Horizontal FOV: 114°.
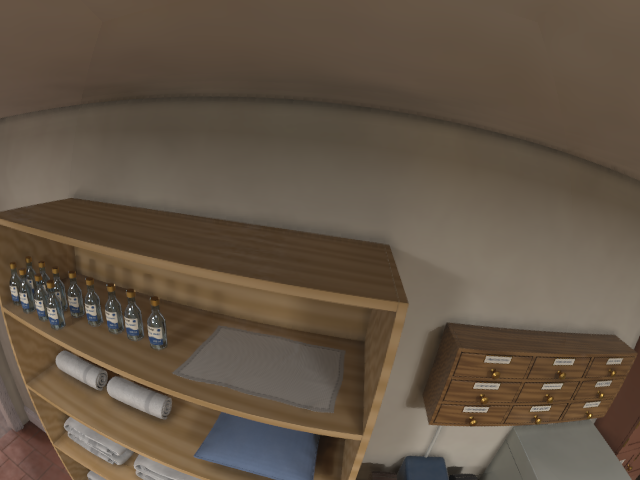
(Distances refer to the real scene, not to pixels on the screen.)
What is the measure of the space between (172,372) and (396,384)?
0.730m

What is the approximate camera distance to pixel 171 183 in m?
0.965

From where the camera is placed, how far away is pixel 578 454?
0.780 metres

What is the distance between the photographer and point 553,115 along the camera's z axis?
47.7 cm

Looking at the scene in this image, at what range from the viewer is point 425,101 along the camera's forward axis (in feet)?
2.140

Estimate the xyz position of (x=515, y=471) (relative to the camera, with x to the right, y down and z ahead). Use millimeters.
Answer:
(762, 902, 861)

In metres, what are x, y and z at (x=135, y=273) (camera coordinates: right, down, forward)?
(-0.680, 0.123, 1.050)

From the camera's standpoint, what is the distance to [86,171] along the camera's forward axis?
3.290 ft

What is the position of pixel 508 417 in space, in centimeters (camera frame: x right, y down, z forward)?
(62.1, 58.5, 82.3)

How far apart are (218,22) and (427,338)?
992mm

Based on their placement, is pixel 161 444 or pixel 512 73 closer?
pixel 512 73

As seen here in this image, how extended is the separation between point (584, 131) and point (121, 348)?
4.089 feet

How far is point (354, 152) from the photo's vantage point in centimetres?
87.4

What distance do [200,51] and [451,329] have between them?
3.129 feet

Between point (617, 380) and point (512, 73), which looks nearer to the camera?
point (512, 73)

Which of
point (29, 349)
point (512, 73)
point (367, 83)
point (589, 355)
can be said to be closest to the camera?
point (512, 73)

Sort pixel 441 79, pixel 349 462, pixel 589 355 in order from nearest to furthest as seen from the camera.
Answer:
1. pixel 441 79
2. pixel 349 462
3. pixel 589 355

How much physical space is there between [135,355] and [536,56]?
1.011 meters

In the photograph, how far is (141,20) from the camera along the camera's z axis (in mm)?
309

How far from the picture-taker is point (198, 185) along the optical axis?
3.130ft

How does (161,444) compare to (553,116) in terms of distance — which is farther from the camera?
(161,444)

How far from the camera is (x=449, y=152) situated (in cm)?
83.7

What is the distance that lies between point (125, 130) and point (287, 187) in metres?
0.636
